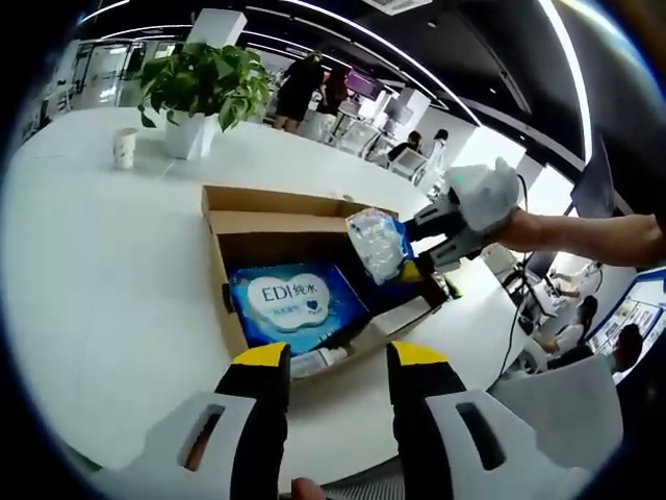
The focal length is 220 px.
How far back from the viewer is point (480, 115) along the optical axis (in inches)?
161.37

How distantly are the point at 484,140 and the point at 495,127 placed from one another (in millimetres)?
508

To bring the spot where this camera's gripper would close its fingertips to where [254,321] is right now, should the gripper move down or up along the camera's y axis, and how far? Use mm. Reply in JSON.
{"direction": "down", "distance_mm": 21}

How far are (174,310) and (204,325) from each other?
0.138 ft

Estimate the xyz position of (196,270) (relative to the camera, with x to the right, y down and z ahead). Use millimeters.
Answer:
(-193, 29, 246)

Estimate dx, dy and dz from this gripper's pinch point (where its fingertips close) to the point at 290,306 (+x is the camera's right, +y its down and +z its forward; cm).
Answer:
(-5.6, 1.7, 12.1)

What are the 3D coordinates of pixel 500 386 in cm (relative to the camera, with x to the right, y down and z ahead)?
(33.3, 28.9, 30.0)

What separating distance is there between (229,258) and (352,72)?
3.465 meters

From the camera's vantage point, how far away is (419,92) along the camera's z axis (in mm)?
4898

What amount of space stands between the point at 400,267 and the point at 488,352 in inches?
15.06

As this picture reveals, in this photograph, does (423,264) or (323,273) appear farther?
(323,273)

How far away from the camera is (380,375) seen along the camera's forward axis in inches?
10.11

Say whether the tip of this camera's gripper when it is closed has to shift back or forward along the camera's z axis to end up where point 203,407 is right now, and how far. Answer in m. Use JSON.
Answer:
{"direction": "back", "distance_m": 0.079}

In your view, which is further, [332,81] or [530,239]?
[332,81]

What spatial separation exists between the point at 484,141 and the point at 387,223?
6.058 meters

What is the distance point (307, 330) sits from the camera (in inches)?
9.41

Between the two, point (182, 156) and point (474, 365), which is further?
point (182, 156)

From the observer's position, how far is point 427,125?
559.9 cm

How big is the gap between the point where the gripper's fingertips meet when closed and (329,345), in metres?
0.131

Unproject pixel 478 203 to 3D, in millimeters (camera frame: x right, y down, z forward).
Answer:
(138, -45, 187)

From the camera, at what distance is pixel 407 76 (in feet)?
14.259

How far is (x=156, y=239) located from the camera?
9.42 inches

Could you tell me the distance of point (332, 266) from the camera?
12.94 inches

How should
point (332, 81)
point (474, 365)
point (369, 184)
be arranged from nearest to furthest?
1. point (474, 365)
2. point (369, 184)
3. point (332, 81)

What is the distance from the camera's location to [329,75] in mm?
2220

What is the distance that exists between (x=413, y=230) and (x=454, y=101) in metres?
6.358

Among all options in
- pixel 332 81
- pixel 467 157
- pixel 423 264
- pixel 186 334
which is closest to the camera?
pixel 186 334
